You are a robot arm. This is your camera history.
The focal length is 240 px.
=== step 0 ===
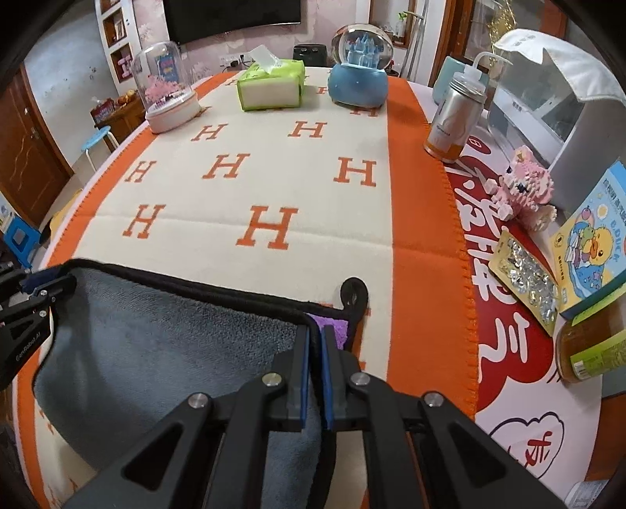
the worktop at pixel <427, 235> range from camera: 0.201 meters
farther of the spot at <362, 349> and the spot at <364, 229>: the spot at <364, 229>
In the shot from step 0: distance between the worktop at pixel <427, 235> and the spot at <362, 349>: 0.120 meters
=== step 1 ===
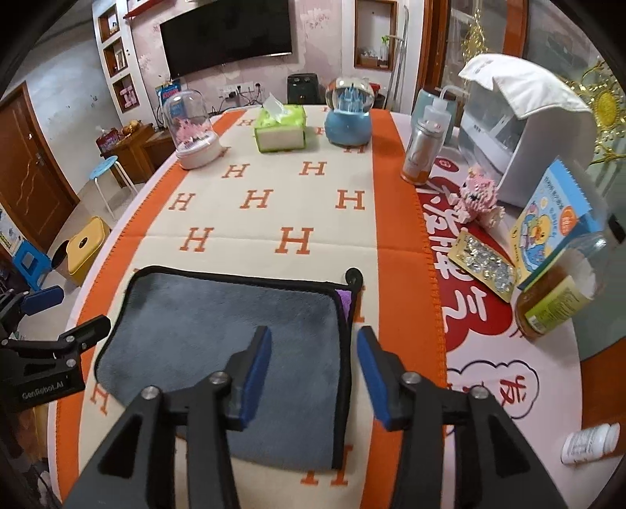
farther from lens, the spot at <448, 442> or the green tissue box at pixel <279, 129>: the green tissue box at pixel <279, 129>
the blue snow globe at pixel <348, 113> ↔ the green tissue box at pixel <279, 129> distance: 0.138 meters
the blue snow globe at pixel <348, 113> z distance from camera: 0.398 meters
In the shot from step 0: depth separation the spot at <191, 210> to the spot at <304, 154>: 0.039 meters
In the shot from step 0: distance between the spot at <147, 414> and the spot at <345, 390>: 0.152 meters
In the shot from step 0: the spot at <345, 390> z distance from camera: 0.070 meters
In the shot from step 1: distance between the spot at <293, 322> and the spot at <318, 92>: 1.771 meters
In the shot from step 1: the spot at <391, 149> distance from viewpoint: 0.449 meters
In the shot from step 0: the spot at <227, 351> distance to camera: 0.142 meters
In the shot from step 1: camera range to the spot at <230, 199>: 0.367 meters
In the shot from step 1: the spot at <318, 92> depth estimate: 1.398 meters
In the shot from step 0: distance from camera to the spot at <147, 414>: 0.117 meters
